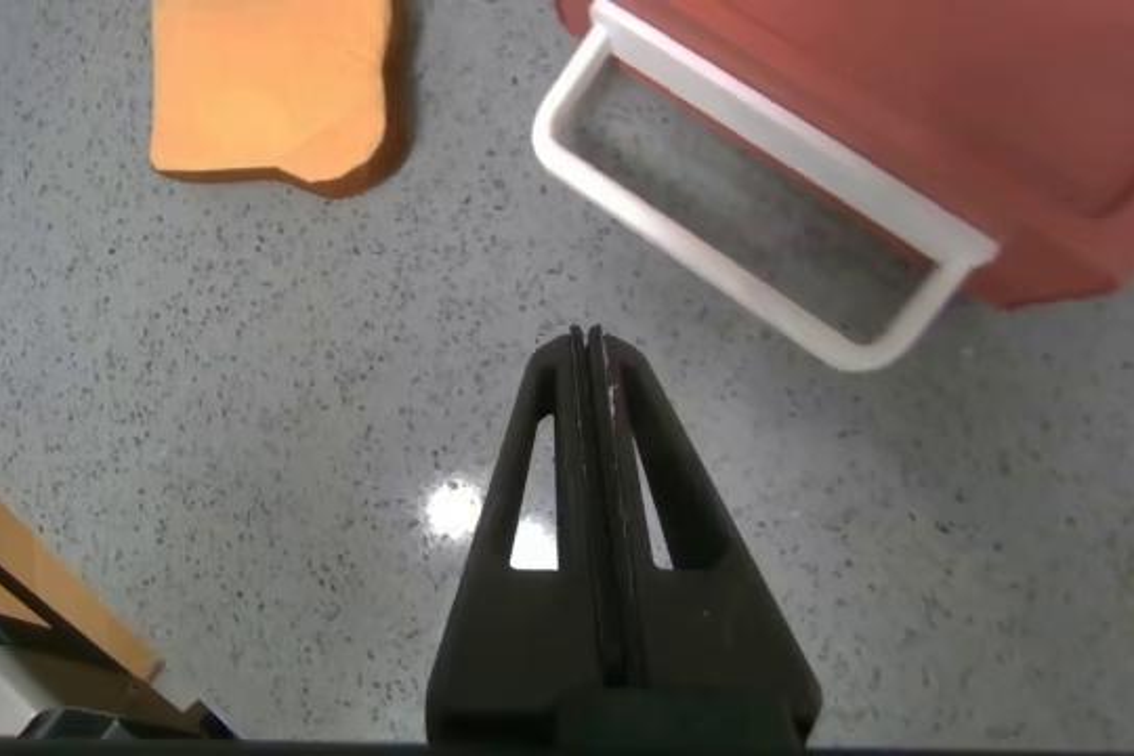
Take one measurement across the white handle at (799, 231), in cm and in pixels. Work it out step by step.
True size ~ 14.7 cm
Endpoints: (559, 80), (934, 316)
Apparent size = sqrt((934 - 559)**2 + (316 - 80)**2) = 443 px
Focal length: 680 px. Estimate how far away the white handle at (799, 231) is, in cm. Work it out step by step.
Depth = focal length * true size / apparent size = 680 * 14.7 / 443 = 22.6 cm
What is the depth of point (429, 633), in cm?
29.9
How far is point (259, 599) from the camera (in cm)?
31.5
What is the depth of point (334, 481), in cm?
30.6
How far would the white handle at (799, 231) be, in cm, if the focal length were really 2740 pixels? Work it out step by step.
Depth = focal length * true size / apparent size = 2740 * 14.7 / 443 = 90.9 cm
